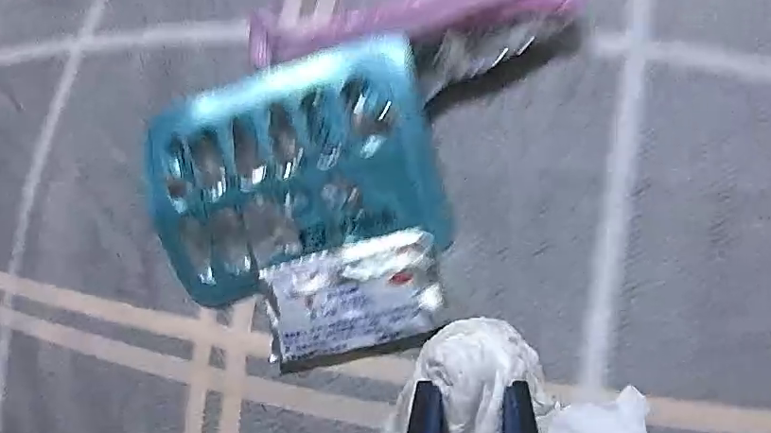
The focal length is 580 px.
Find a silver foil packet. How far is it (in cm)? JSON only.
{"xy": [353, 310], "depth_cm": 17.2}
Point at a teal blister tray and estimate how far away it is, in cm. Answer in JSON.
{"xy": [291, 173], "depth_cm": 17.1}
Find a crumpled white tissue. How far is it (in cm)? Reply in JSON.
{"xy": [481, 373], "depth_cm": 11.8}
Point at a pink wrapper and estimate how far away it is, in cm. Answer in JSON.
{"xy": [443, 8], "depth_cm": 16.7}
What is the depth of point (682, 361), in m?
0.16
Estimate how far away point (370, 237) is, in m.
0.18
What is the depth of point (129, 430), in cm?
18.3
